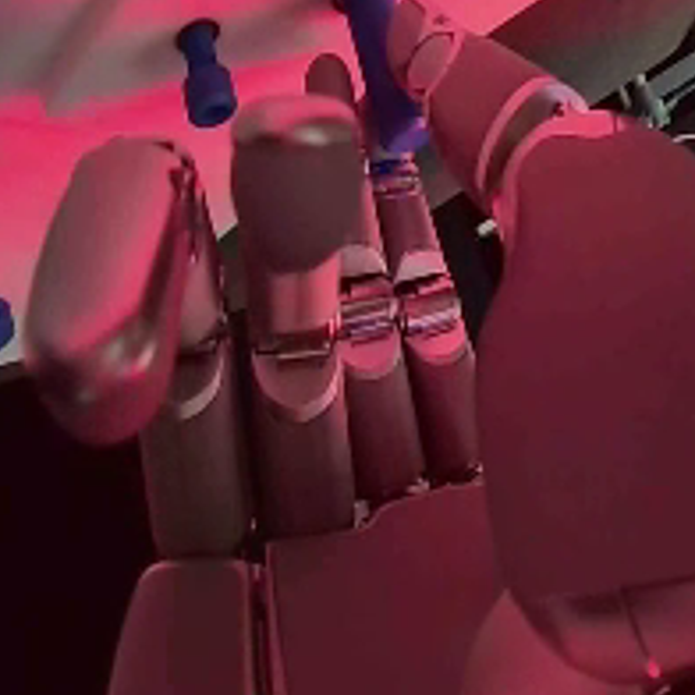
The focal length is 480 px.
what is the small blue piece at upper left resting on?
It's on the pink-lit pale surface.
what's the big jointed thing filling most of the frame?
It's a robotic hand with jointed fingers.
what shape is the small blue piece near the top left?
Roughly cylindrical, with stepped width
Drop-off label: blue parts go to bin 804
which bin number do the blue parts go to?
Bin 804
Looking at this photo, would you say the spot at [214, 186] is nearer to the camera than the spot at [104, 90]? Reply YES or NO.
NO.
Need depth of the small blue peg at [370, 44] from the camera.
117mm.
Tell me how far into the scene the spot at [193, 83] sits, measured from the camera.
113mm.
